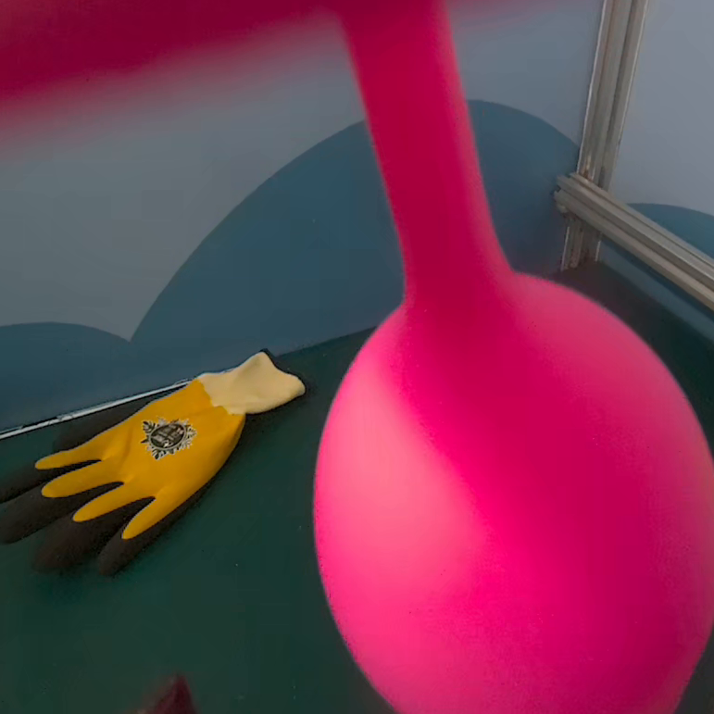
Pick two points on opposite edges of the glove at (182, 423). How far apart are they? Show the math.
Physical size ≈ 23.4 cm
Edges: (43, 537), (267, 355)
Size in the image = √((267 - 43)² + (537 - 355)²) = 289 px
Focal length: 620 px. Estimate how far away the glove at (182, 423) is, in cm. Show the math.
Depth = focal length · physical size / size in the image = 620 · 23.4 / 289 = 50.2 cm
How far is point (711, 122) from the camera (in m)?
0.66
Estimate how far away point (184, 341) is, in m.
0.68
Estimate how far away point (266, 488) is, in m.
0.52
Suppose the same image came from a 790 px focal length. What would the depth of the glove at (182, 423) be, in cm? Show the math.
Depth = focal length · physical size / size in the image = 790 · 23.4 / 289 = 64.0 cm
